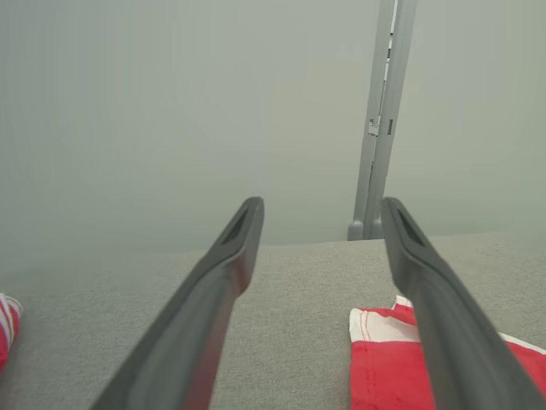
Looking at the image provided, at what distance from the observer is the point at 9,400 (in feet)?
0.812

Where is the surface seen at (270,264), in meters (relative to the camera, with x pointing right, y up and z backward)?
(-0.002, -0.079, -0.395)

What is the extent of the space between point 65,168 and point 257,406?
61.8cm

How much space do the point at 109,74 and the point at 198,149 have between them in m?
0.205

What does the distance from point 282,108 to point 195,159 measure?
0.214m

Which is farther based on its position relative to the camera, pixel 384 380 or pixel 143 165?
pixel 143 165

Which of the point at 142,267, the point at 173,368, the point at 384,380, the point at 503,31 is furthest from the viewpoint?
the point at 503,31

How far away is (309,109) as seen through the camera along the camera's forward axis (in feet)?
2.014

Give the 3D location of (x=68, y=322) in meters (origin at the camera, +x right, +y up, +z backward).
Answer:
(-0.205, -0.118, -0.320)

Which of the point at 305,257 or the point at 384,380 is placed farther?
the point at 305,257

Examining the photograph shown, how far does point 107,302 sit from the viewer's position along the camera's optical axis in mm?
342

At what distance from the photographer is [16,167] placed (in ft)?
2.066

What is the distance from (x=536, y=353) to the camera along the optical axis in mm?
232

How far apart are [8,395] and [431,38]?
2.619 feet

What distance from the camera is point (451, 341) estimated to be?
0.058 metres

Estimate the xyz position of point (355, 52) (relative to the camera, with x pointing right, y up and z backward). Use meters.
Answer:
(0.167, 0.309, -0.570)

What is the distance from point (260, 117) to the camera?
615 millimetres

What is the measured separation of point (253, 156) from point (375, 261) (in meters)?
0.362

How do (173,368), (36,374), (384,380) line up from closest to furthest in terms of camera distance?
(173,368), (384,380), (36,374)

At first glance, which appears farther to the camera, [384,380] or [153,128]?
[153,128]

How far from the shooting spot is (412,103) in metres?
0.620

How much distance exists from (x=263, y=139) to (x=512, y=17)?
0.597m

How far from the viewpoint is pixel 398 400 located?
20.5 centimetres
